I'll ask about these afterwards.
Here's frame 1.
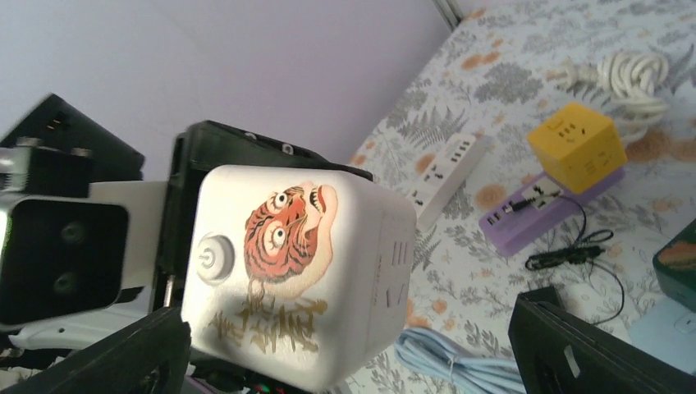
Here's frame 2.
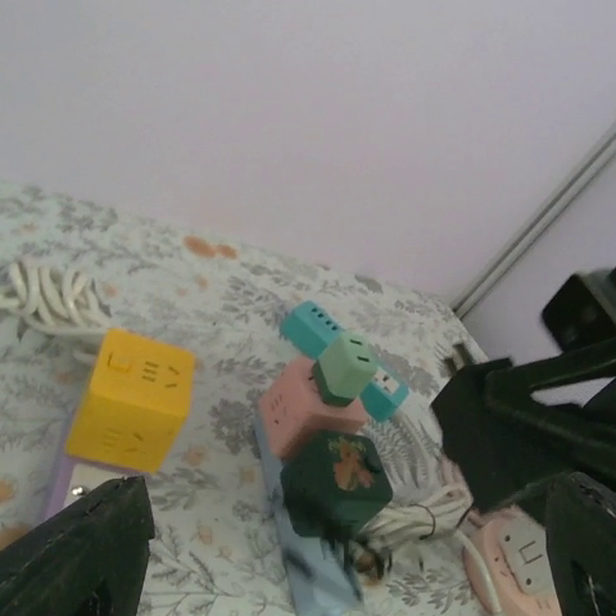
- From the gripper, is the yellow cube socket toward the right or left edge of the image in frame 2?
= left
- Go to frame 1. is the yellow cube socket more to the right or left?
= right
